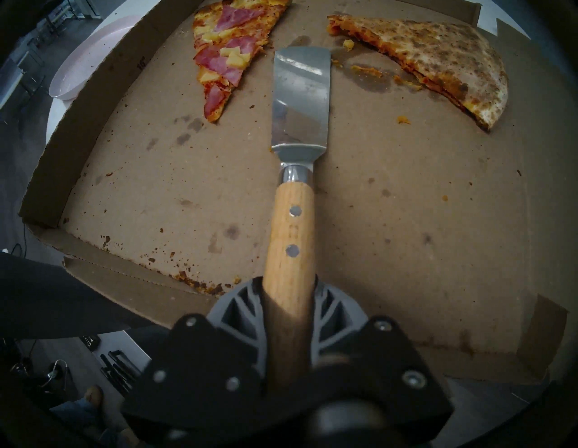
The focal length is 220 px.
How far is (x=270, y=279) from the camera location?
10.0cm

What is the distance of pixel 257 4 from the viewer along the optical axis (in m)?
0.228

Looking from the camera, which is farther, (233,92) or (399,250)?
(233,92)

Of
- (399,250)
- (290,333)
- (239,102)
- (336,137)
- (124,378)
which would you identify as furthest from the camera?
(124,378)

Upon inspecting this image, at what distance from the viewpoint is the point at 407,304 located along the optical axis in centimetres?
13.2

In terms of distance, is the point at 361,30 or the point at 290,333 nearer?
the point at 290,333

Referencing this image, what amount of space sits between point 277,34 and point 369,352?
0.299 meters

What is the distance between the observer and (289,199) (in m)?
0.124

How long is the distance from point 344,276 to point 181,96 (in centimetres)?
22.5

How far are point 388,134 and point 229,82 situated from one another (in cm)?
15.0

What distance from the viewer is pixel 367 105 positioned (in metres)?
0.180

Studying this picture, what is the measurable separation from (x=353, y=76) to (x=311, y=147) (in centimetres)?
10.4

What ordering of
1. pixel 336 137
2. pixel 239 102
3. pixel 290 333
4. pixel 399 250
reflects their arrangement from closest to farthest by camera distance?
pixel 290 333 < pixel 399 250 < pixel 336 137 < pixel 239 102

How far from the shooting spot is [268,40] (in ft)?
0.725

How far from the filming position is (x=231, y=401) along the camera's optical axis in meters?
0.047

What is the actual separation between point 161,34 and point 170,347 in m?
0.354

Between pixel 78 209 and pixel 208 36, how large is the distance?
0.231 metres

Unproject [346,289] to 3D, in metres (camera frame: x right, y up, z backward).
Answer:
(0.039, -0.046, -0.139)

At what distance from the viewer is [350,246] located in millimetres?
147

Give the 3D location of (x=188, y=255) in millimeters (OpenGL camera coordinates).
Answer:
(-71, -27, -156)

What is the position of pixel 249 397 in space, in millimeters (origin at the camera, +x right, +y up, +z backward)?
(-9, -44, -49)

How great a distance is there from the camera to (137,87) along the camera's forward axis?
0.222 m
